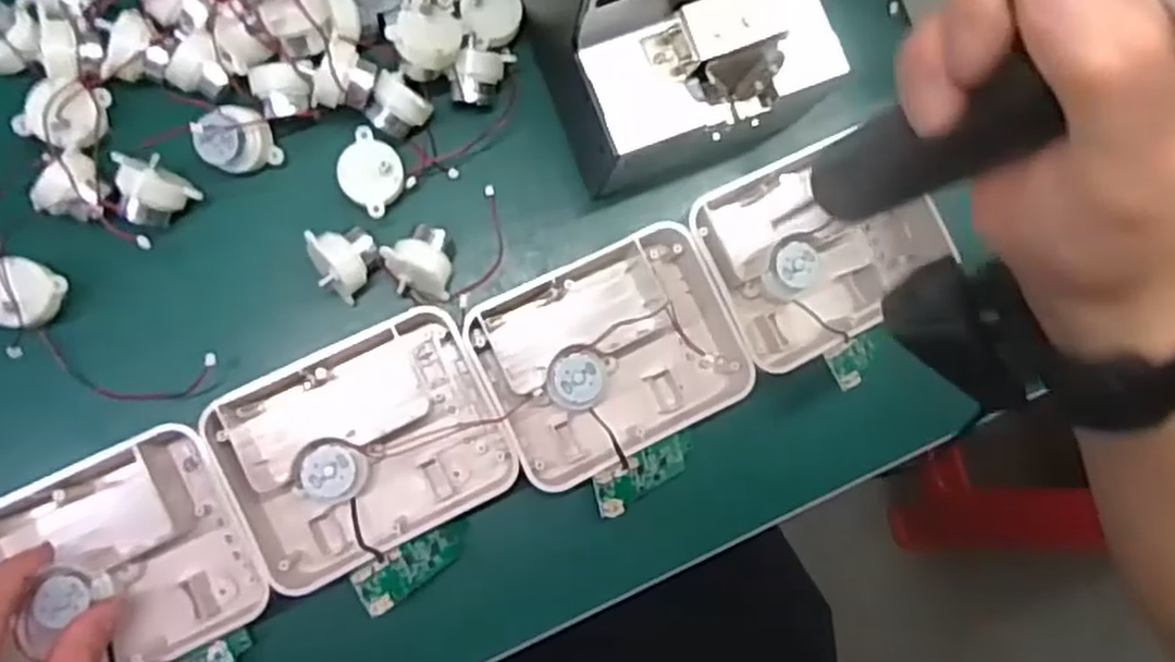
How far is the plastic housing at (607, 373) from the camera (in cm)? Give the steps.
Edges: (500, 406), (723, 305)
True size ≈ 12.8 cm
Size in the image = √((723 - 500)² + (406 - 305)²) = 245 px
Focal length ≈ 820 px
Depth = focal length × true size / size in the image = 820 × 12.8 / 245 = 42.8 cm
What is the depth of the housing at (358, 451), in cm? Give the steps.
Edges: (237, 509), (485, 385)
True size ≈ 13.9 cm
Size in the image = √((485 - 237)² + (509 - 385)²) = 277 px
Depth = focal length × true size / size in the image = 820 × 13.9 / 277 = 41.1 cm
